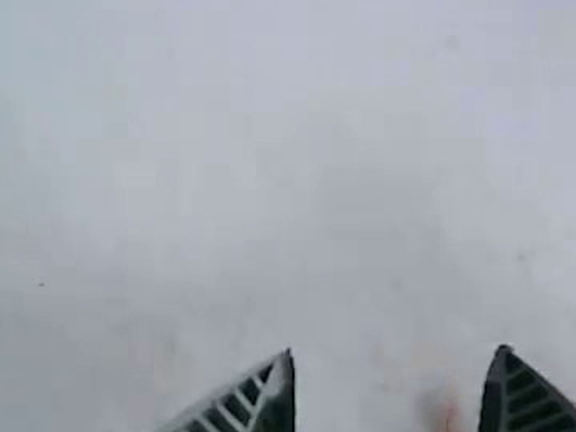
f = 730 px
Can you estimate how far point <93, 109> is from point <252, 149> (metres)? 0.046 meters.
Calculate the distance from point <205, 18> to point <548, 56>. Report lengths in metres. 0.108 meters.
i need the depth for point <151, 320>
Report lengths in metres. 0.188 meters.
